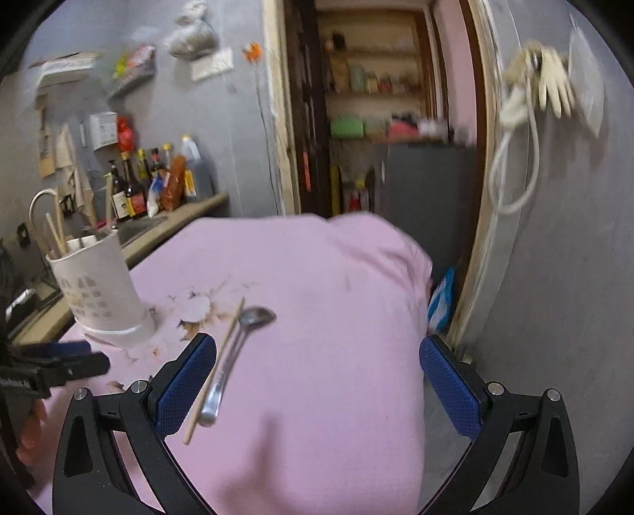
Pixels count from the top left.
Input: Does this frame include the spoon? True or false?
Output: true
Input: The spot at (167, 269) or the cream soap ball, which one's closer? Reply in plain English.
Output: I can't spot any cream soap ball.
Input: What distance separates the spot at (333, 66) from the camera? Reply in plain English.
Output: Looking through the camera, the spot at (333, 66) is about 146.9 cm away.
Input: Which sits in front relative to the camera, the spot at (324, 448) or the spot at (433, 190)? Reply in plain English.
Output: Of the spot at (324, 448) and the spot at (433, 190), the camera is closer to the spot at (324, 448).
